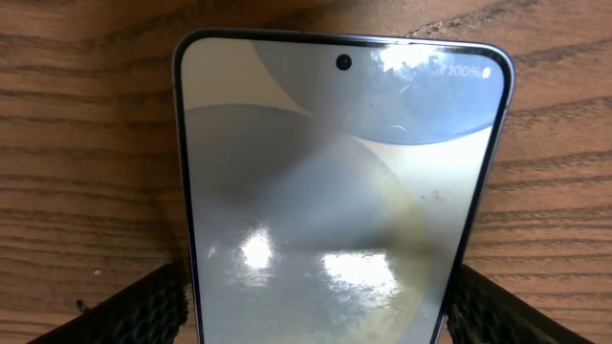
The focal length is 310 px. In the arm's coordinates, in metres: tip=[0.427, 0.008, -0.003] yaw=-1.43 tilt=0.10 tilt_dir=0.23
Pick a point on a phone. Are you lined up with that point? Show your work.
Phone: pixel (334, 163)
Where the gripper would land: (303, 282)
Error right in the picture ≈ 0.008 m
Error up in the picture ≈ 0.039 m
Picture right, in the arm's axes = (cos(yaw), sin(yaw)) = (cos(-1.43), sin(-1.43)) = (0.140, -0.990)
Picture up, in the arm's axes = (-sin(yaw), cos(yaw)) = (0.990, 0.140)
Move = error right × picture right + error up × picture up = 0.008 × (0.140, -0.990) + 0.039 × (0.990, 0.140) = (0.040, -0.002) m
Target = tip + move = (0.427, 0.008) + (0.040, -0.002) = (0.467, 0.006) m
Distance to move = √(0.040² + (-0.002)²) = 0.040 m
Lined up (within 0.02 m)? 0.040 ≥ 0.02, so no
